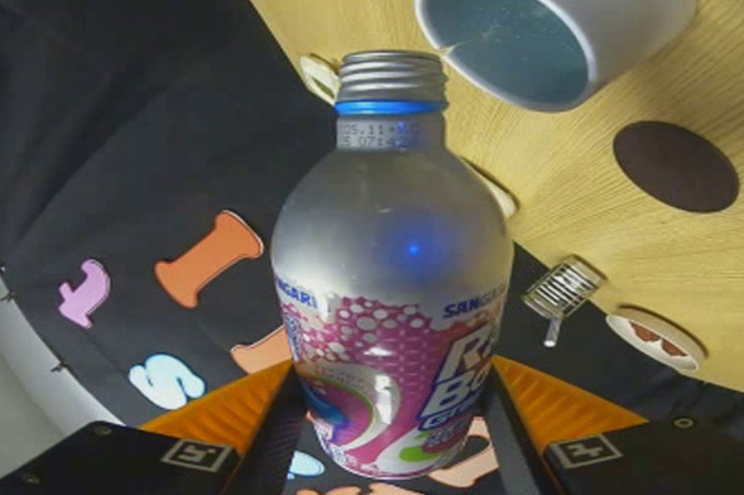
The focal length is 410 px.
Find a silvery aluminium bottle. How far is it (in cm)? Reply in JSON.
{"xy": [394, 251], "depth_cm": 8.6}
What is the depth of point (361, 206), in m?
0.089
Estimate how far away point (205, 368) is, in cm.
66.0
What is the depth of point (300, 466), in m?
0.649
